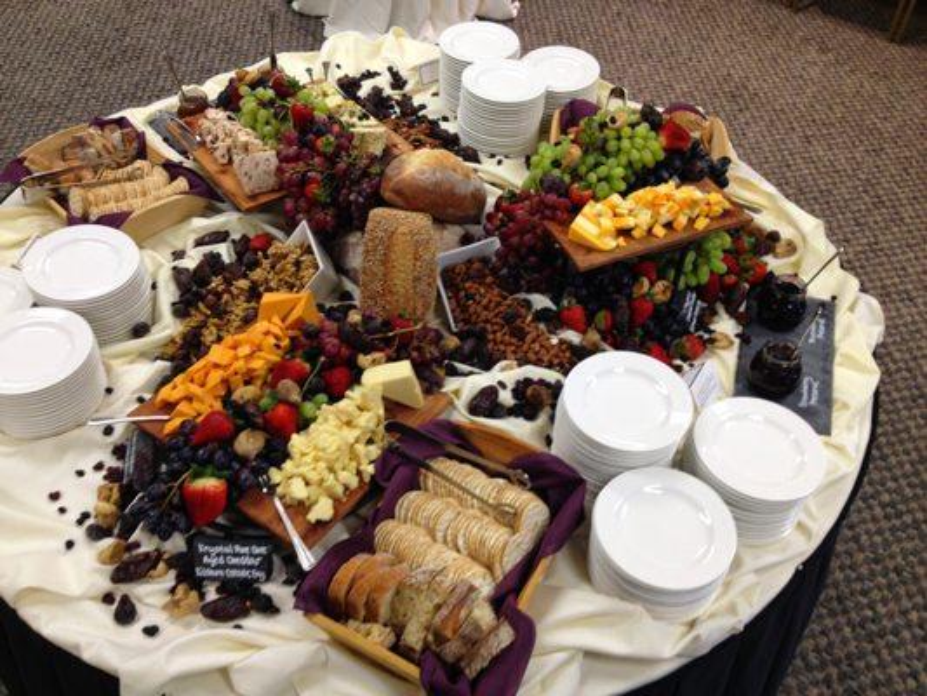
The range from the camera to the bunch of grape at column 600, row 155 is seven feet.
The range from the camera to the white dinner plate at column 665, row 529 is six feet.
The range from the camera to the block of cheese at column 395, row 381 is six feet.
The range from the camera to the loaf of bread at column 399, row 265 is seven feet.
